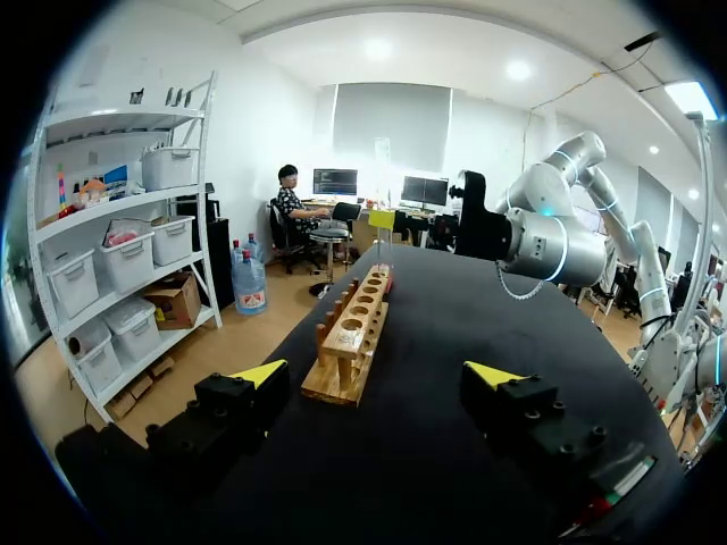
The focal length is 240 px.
How far does the camera sit from pixel (508,175)? Use m.
2.40 m
Which is farther away in this picture, the rack at pixel (351,335) or pixel (514,156)?
pixel (514,156)
Tell me the distance from the viewpoint to pixel (180,175). Use m.
0.91 m
Based on this photo, what's the distance between pixel (508,175) and the rack at pixel (351,335)? Use m.
3.02 m
Say which is nearer to the lens: pixel (344,386) or pixel (542,126).
pixel (344,386)
